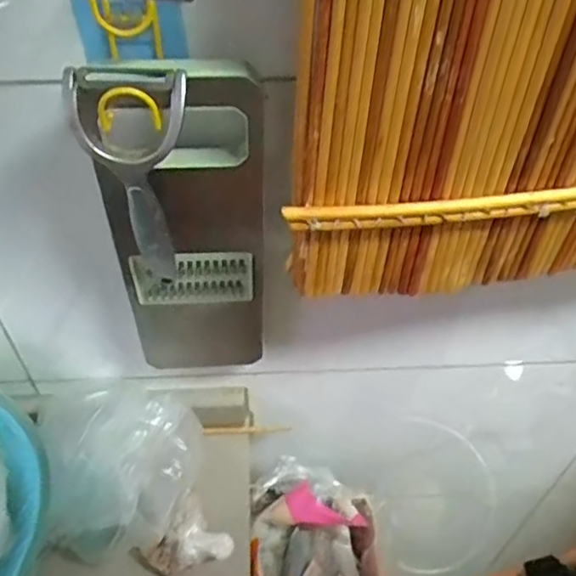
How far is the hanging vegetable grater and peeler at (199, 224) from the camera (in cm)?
41.2
